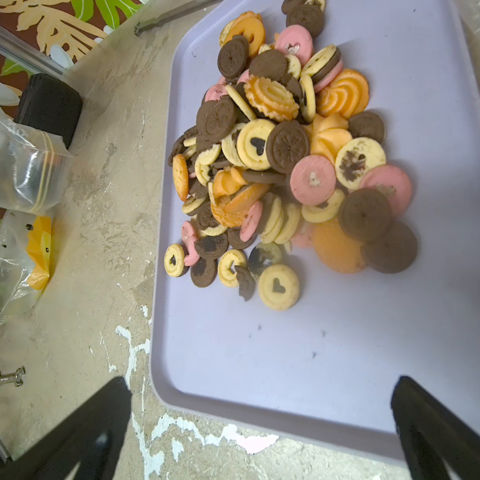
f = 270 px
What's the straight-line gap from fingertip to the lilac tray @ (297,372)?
9.7 centimeters.
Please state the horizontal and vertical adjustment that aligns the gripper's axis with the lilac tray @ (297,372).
Right by 2.5 centimeters and down by 6.9 centimeters.
